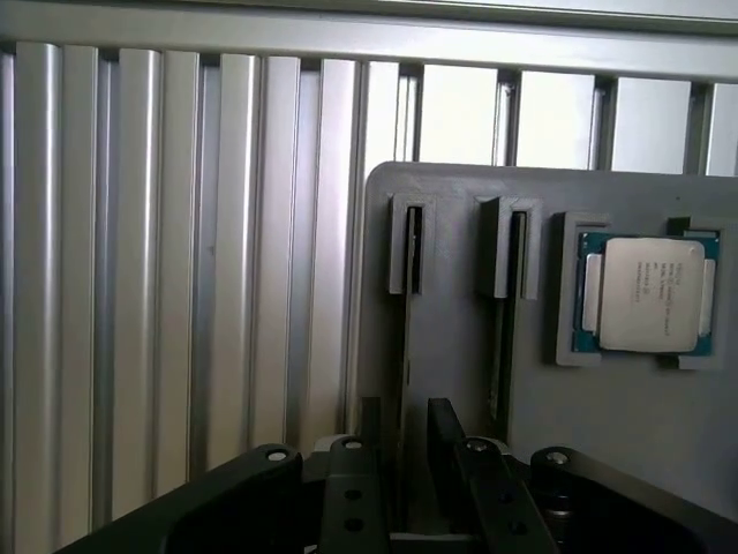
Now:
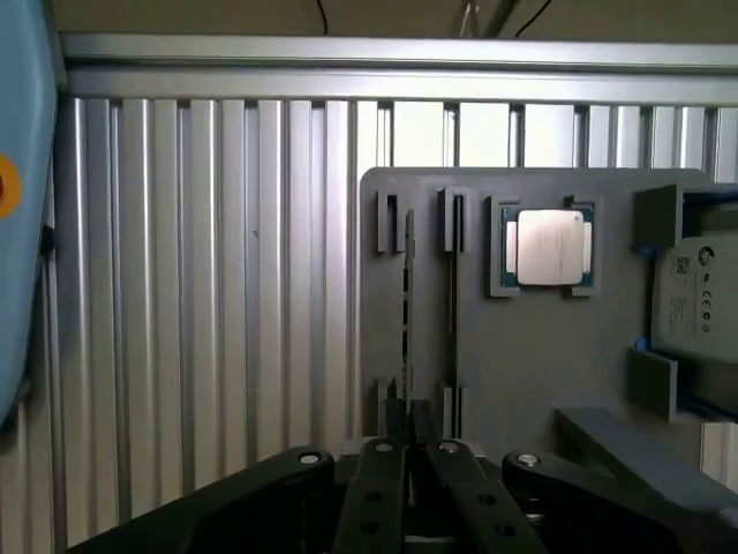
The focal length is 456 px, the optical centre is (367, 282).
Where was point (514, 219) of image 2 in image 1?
[599, 251]
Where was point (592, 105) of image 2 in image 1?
[718, 83]
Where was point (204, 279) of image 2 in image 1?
[133, 314]
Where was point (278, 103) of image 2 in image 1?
[251, 59]
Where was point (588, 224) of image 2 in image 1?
[710, 263]
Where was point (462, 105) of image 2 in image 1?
[526, 75]
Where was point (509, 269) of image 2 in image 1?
[586, 326]
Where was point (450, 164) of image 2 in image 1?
[500, 161]
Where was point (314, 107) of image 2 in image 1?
[304, 68]
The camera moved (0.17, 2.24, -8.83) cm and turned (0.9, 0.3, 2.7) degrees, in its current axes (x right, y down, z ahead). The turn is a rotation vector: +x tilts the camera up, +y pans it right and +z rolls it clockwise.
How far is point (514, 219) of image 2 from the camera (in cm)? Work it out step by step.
Same point in image 1: (599, 251)
Lens distortion: small
Corrected for the turn = (599, 251) rotated by (-0.9, -0.3, -2.7) degrees = (594, 247)
Parallax in x = 594 - 514 = 80 px
Pixels from centre = 594 - 367 = 227 px
Depth = (focal length * move right - pixels from centre * move ahead) / parallax = (456 * 0.17 - 227 * (-8.83)) / 80 = (77.52 - (-2004.41)) / 80 = 2081.93 / 80 = 26.0 cm
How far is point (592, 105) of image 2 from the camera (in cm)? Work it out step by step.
Same point in image 1: (718, 83)
Lens distortion: small
Corrected for the turn = (718, 83) rotated by (-0.9, -0.3, -2.7) degrees = (702, 76)
Parallax in x = 702 - 592 = 110 px
Pixels from centre = 702 - 367 = 335 px
Depth = (focal length * move right - pixels from centre * move ahead) / parallax = (456 * 0.17 - 335 * (-8.83)) / 110 = (77.52 - (-2958.05)) / 110 = 3035.57 / 110 = 27.6 cm
